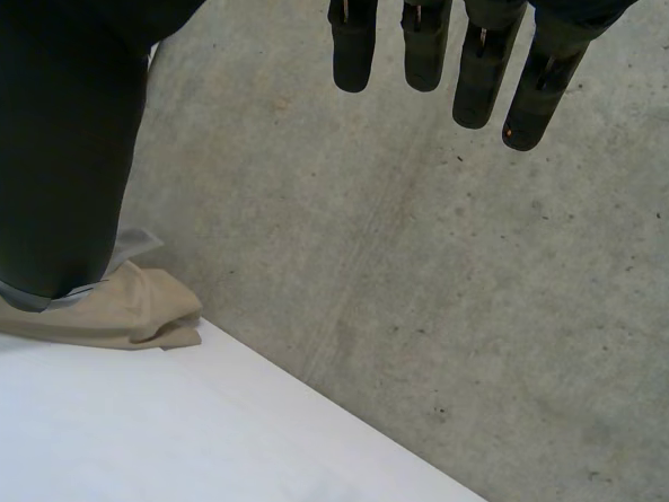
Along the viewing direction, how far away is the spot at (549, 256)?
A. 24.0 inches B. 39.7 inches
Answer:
A.
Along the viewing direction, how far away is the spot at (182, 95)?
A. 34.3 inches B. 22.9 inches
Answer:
A.
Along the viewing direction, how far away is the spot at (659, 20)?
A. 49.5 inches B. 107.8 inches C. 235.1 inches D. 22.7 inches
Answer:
D.
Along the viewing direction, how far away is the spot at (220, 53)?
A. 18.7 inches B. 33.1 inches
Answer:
B.
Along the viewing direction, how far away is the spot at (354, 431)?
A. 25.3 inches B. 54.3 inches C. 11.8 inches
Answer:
A.
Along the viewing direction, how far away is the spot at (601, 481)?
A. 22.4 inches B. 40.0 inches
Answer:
A.
